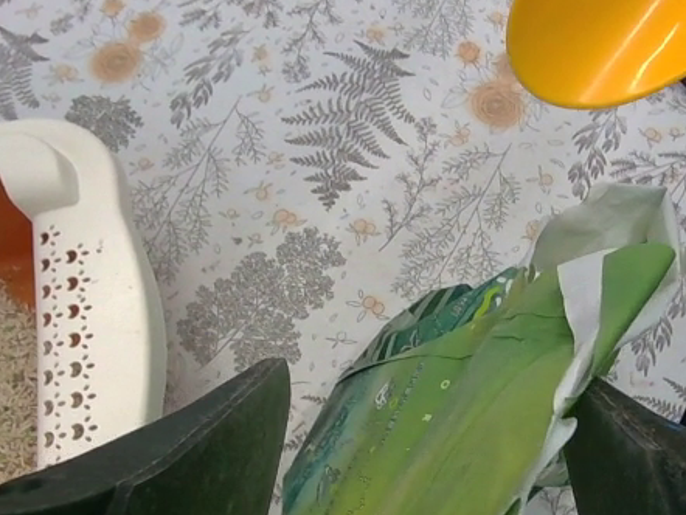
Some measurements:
The whole yellow scoop at pixel column 621, row 10 lies to the gripper's right.
The distance separating the litter box at pixel column 34, row 190 from the fingertips is 0.287 meters.
Looking through the camera, the whole yellow scoop at pixel column 621, row 10 is about 0.153 meters away.
